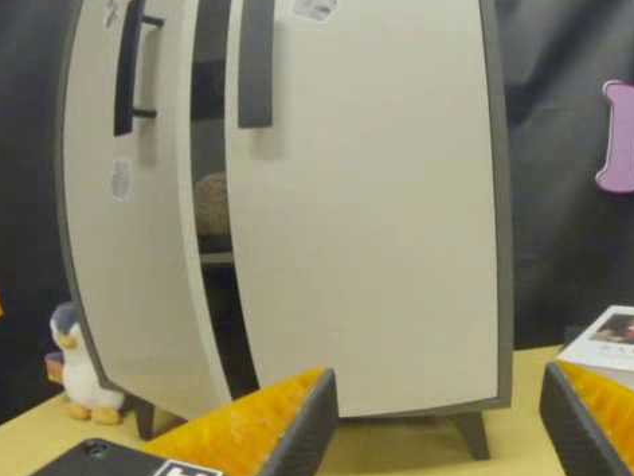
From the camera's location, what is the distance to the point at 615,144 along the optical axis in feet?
2.473

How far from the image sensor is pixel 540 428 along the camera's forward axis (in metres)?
0.450

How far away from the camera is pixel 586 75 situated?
74.4 centimetres

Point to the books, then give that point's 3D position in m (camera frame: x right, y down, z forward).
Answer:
(631,342), at (0.460, 0.196, 0.504)

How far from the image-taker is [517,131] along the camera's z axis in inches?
31.97

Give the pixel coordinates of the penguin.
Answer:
(78, 366)

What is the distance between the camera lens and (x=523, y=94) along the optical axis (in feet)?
2.596

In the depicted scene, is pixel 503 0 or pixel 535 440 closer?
pixel 535 440

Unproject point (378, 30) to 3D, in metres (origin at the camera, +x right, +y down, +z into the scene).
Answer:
(0.047, -0.216, 0.350)

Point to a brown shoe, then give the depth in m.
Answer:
[212,207], 0.409 m

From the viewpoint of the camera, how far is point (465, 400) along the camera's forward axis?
0.395 metres

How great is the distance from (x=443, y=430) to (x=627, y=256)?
2.179 ft

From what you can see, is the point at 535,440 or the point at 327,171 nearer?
the point at 327,171

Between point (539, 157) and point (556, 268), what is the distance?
28.6 cm

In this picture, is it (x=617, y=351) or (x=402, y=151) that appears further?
(x=617, y=351)

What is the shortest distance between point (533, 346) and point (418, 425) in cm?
51.8

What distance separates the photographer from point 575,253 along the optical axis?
0.828 meters

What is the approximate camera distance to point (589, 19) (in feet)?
2.349

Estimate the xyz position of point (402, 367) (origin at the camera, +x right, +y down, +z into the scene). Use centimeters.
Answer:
(7.7, 14.4, 39.5)

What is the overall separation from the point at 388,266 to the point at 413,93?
0.594 feet
